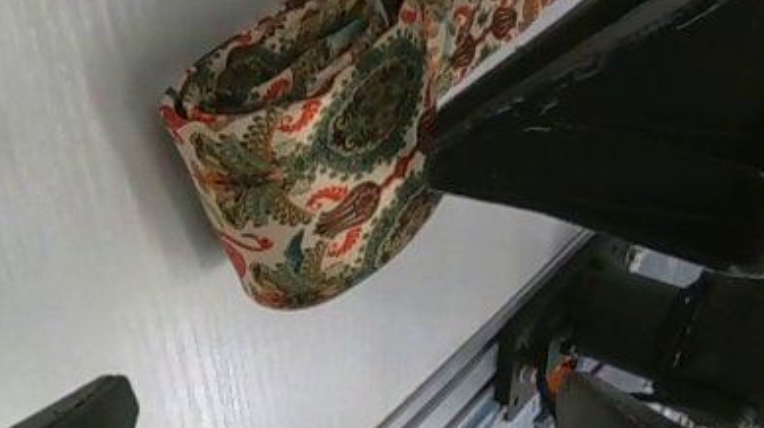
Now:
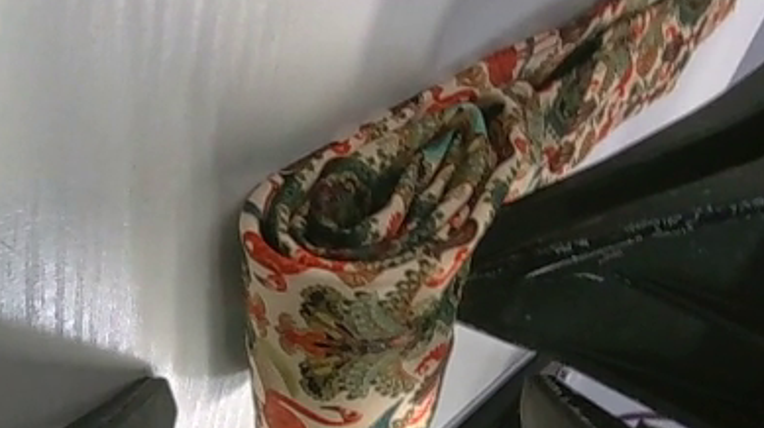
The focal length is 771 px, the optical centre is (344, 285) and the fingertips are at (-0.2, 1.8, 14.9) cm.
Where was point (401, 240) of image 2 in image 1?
[275, 98]
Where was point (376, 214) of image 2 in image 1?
[263, 83]
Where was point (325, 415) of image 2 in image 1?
[245, 241]
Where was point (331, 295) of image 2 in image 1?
[205, 140]
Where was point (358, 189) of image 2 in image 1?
[263, 69]
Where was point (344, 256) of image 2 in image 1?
[224, 111]
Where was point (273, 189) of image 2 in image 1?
[188, 76]
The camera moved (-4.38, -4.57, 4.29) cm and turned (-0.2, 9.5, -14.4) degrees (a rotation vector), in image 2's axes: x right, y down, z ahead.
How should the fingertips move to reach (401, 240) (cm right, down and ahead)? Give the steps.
Match in image 1: (275, 98)
Lens distortion: small
Corrected for the turn = (275, 98) rotated by (0.2, -9.5, 14.4) degrees = (195, 63)
Disparity in x = 195 - 401 = -206 px
Pixels from centre = 195 - 344 = -149 px
Depth = (focal length · move right - pixels from centre · move ahead) / disparity = (771 · (-4.38) - (-149) · 4.29) / (-206) = (-3376.98 - (-639.21)) / (-206) = -2737.77 / (-206) = 13.3 cm
Right of the camera = (x - centre x) · depth / focal length = (401 - 344) · 13.3 / 771 = 1.0 cm
Down from the camera = (y - centre y) · depth / focal length = (240 - 285) · 13.3 / 771 = -0.8 cm
Offset = (right, down, depth) - fingertips = (1.0, -0.8, 13.3) - (-0.2, 1.8, 14.9) = (1.2, -2.6, -1.6) cm
Would closing now pinch that exact spot? no
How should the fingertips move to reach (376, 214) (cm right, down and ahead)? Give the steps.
Match in image 1: (263, 83)
Lens distortion: small
Corrected for the turn = (263, 83) rotated by (0.2, -9.5, 14.4) degrees = (187, 44)
Disparity in x = 187 - 376 = -189 px
Pixels from centre = 187 - 344 = -157 px
Depth = (focal length · move right - pixels from centre · move ahead) / disparity = (771 · (-4.38) - (-157) · 4.29) / (-189) = (-3376.98 - (-673.53)) / (-189) = -2703.45 / (-189) = 14.3 cm
Right of the camera = (x - centre x) · depth / focal length = (376 - 344) · 14.3 / 771 = 0.6 cm
Down from the camera = (y - centre y) · depth / focal length = (214 - 285) · 14.3 / 771 = -1.3 cm
Offset = (right, down, depth) - fingertips = (0.6, -1.3, 14.3) - (-0.2, 1.8, 14.9) = (0.8, -3.1, -0.6) cm
Would closing now pinch that exact spot? no
